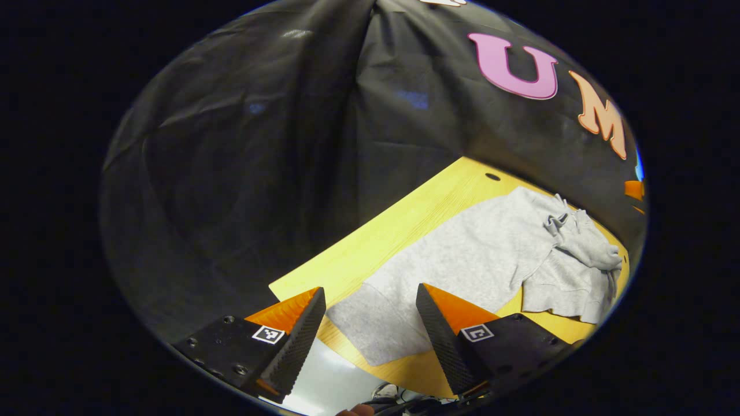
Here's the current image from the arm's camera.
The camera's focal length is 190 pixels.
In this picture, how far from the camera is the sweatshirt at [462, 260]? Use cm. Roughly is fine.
The sweatshirt at [462, 260] is at a depth of 21 centimetres.
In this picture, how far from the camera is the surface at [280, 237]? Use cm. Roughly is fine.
The surface at [280, 237] is at a depth of 51 centimetres.
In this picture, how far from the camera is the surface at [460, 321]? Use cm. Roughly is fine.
The surface at [460, 321] is at a depth of 8 centimetres.
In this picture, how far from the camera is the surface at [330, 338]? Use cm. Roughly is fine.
The surface at [330, 338] is at a depth of 13 centimetres.
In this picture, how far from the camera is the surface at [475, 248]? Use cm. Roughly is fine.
The surface at [475, 248] is at a depth of 22 centimetres.
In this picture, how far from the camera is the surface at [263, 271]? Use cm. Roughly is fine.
The surface at [263, 271] is at a depth of 49 centimetres.
